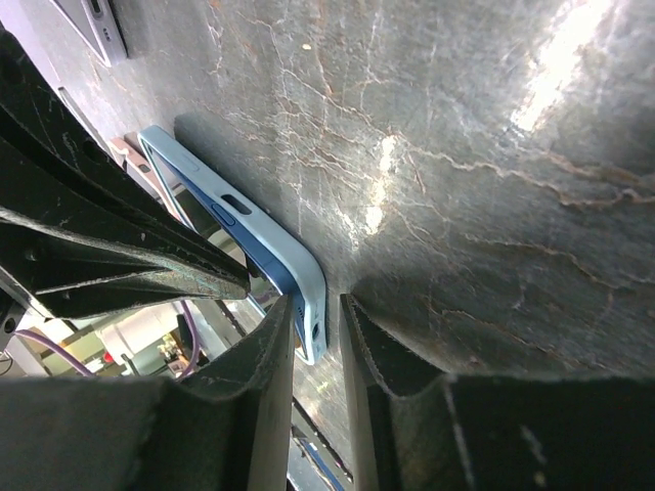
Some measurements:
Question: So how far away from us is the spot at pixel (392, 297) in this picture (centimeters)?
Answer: 12.4 cm

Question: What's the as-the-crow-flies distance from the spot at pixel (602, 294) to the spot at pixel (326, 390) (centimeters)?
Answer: 19.8 cm

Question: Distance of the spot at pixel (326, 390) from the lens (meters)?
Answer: 0.242 m

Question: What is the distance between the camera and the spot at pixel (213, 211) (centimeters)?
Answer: 17.4 cm

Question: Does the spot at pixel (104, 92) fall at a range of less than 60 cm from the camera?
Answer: yes

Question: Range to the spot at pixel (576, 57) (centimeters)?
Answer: 5.3 cm

